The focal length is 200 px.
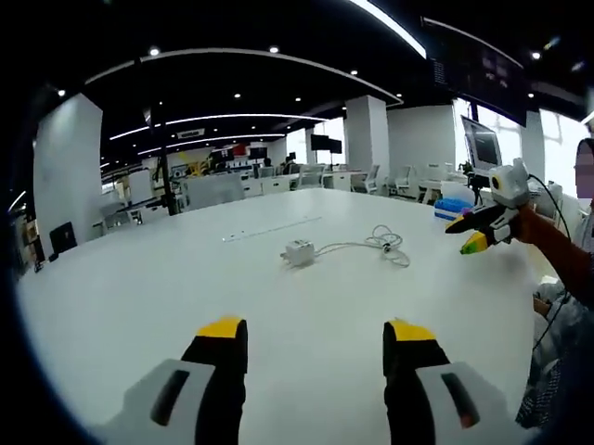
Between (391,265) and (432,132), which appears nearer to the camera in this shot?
(391,265)

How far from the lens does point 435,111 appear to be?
340.7 cm

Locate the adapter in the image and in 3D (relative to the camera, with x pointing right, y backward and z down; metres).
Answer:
(298,251), at (-0.018, -0.318, 0.039)

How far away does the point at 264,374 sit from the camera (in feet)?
0.45

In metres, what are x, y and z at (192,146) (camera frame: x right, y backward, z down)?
(-3.609, -4.906, -2.512)

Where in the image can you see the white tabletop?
(111, 306)

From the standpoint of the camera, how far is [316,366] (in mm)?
145

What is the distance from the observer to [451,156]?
136.43 inches

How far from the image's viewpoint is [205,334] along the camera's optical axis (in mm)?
80

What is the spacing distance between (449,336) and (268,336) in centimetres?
19.8

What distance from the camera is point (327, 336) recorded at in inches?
7.08

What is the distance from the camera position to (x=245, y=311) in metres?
0.22

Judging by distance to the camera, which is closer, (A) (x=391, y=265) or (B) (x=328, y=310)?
(B) (x=328, y=310)

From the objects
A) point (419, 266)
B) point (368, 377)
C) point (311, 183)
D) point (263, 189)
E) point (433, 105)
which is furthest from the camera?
point (433, 105)

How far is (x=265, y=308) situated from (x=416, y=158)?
5.28 meters

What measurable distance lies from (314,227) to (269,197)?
0.64 metres

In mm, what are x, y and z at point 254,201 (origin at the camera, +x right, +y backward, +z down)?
(-279, -972, -135)

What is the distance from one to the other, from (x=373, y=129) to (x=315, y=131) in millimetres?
2150

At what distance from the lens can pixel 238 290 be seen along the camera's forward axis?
0.872ft
